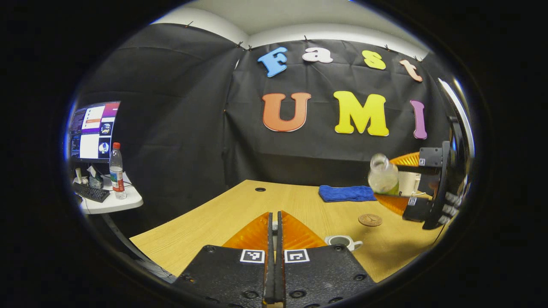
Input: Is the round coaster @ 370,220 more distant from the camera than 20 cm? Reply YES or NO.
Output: YES.
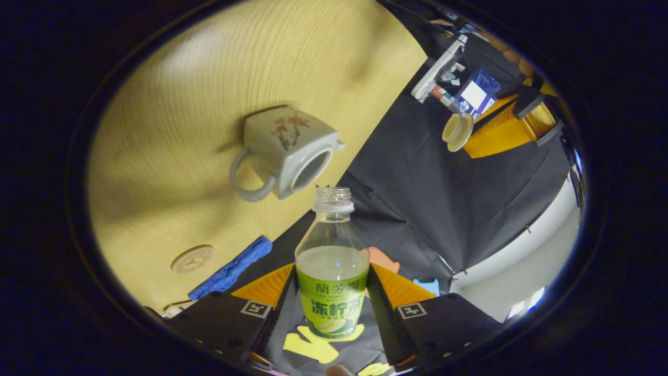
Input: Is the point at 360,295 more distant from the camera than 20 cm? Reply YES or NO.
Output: NO.
